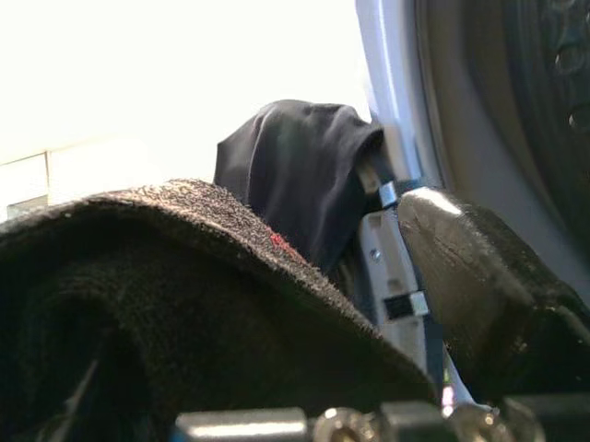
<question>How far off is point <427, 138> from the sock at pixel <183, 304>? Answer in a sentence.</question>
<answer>That's roughly 230 millimetres.</answer>
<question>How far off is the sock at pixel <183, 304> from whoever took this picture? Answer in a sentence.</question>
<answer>That's 70 millimetres.</answer>
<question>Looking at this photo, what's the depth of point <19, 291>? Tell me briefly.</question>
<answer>Roughly 65 millimetres from the viewpoint.</answer>
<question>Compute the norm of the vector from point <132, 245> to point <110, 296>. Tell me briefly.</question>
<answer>~11 millimetres</answer>
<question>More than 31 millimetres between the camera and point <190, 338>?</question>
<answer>yes</answer>
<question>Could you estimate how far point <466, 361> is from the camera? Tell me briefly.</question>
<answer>About 70 millimetres.</answer>
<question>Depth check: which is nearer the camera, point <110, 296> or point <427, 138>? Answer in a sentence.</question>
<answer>Point <110, 296> is nearer the lens.</answer>
